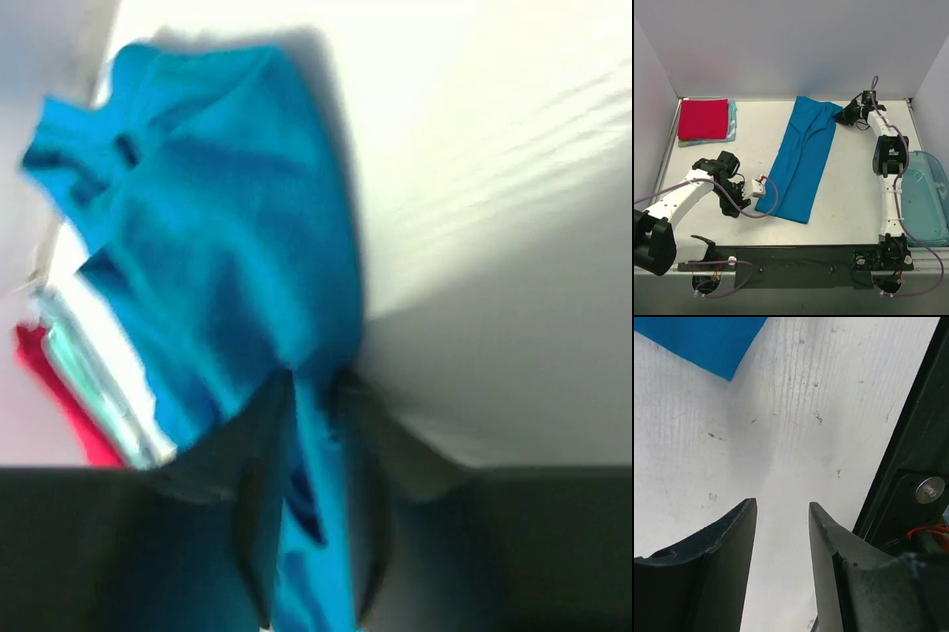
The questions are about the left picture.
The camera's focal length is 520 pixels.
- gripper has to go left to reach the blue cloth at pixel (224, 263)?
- Yes.
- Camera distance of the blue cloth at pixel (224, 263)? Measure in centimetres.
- 14.6 centimeters.
